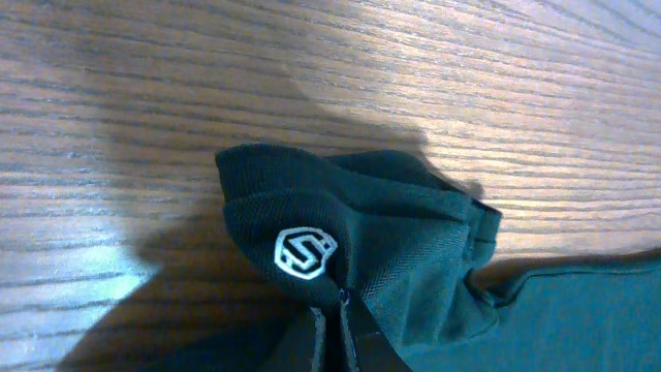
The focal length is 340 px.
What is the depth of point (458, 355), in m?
0.180
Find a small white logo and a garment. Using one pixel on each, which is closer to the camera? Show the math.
Small white logo: pixel (306, 246), depth ≈ 9.4 cm
Garment: pixel (358, 231), depth ≈ 12.4 cm
Compare the depths: 9.4 < 12.4
Answer: small white logo
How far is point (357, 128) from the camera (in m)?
0.148
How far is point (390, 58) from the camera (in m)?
0.149
